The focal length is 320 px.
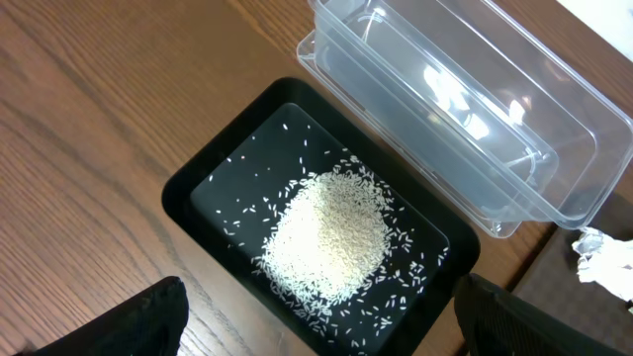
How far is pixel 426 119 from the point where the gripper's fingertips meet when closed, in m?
0.238

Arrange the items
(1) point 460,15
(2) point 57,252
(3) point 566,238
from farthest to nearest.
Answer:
(3) point 566,238
(1) point 460,15
(2) point 57,252

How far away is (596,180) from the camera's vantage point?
0.936 ft

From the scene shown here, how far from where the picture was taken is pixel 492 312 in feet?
0.251

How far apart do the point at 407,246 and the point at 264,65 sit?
0.861ft

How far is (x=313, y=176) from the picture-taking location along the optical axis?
1.147 feet

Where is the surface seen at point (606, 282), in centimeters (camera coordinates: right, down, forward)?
(31.0, 11.2, 34.3)

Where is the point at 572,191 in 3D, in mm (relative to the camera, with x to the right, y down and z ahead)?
(236, 12, 296)

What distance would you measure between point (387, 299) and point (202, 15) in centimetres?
38.6

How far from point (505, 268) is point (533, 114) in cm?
17.6

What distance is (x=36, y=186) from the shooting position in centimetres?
31.7

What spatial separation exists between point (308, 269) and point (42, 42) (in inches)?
15.06

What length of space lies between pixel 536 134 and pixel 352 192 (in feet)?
0.754

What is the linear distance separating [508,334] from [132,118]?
0.379 meters

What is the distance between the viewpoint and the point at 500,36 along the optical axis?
0.326 meters

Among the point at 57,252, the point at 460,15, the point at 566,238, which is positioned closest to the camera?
the point at 57,252

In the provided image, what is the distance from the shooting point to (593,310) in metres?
0.356

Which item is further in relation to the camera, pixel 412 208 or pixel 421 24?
pixel 421 24

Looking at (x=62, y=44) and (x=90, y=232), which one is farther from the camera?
(x=62, y=44)

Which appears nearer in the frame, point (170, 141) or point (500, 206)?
point (500, 206)

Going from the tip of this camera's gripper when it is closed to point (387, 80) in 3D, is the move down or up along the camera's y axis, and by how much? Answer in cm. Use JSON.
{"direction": "up", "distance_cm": 12.3}

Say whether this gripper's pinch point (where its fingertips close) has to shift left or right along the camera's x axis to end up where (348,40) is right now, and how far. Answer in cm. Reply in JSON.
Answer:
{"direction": "right", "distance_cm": 2.7}

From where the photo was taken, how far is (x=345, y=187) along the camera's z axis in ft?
1.153

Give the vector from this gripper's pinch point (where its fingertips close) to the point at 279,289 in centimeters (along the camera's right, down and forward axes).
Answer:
(-3.8, 7.6, 22.5)

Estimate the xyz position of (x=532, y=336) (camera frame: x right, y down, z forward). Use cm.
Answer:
(4.2, 3.1, 6.3)

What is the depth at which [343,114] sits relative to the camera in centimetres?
37.0

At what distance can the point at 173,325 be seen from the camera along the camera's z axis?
9.5cm
